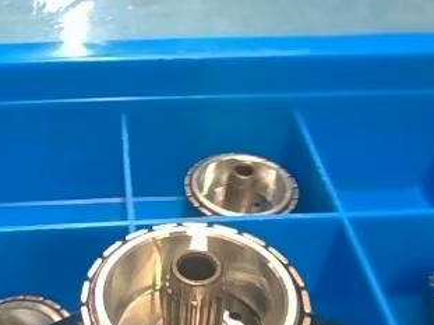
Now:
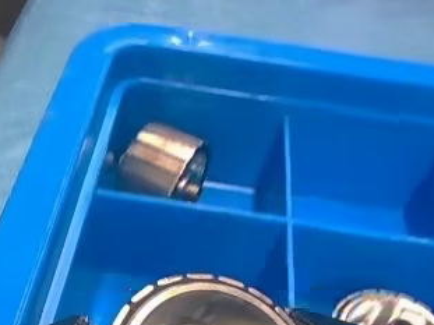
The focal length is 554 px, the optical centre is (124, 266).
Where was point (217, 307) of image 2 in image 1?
moved
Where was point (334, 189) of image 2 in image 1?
[33, 188]
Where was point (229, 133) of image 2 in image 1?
out of view
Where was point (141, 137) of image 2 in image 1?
out of view
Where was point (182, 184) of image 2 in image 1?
out of view
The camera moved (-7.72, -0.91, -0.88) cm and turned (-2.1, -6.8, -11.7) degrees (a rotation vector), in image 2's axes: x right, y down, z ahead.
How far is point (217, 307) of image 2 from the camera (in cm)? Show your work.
In image 1: it moved, so can't triangulate
Depth by eye ≈ 9.4 cm
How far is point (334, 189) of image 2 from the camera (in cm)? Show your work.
In image 1: (33, 188)
Lens distortion: small
With the camera's turn undone = (33, 188) rotated by (2.1, 6.8, 11.7) degrees = (118, 158)
Shift in x = 118 − 334 = -216 px
Pixels from centre = 118 − 124 = -6 px
Depth = (focal length × move right − pixels from centre × move ahead) ÷ shift = (554 × (-7.72) − (-6) × (-0.88)) ÷ (-216) = (-4276.88 − 5.28) ÷ (-216) = -4282.16 ÷ (-216) = 19.8 cm
